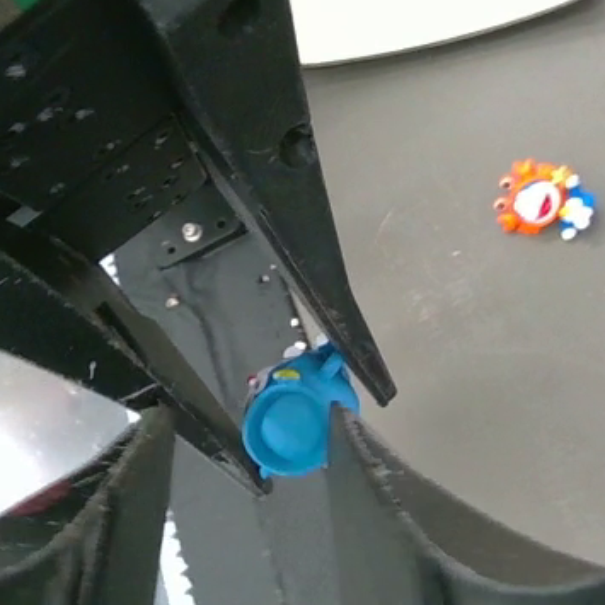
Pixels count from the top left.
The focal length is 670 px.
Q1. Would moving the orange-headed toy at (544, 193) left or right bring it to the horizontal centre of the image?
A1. left

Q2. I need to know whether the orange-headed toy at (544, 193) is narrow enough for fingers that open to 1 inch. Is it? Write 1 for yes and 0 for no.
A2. 0

